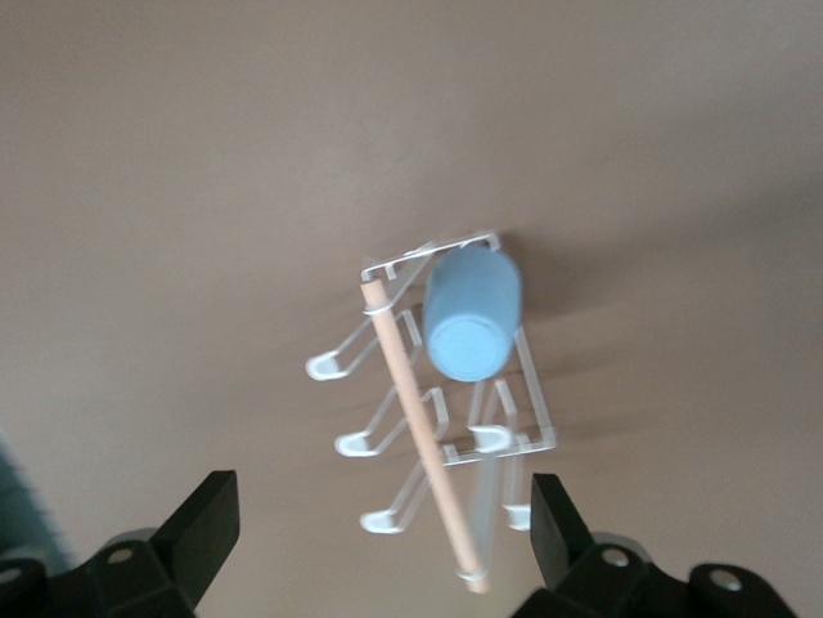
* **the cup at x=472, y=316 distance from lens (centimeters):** 32.2
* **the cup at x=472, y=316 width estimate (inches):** 2.7
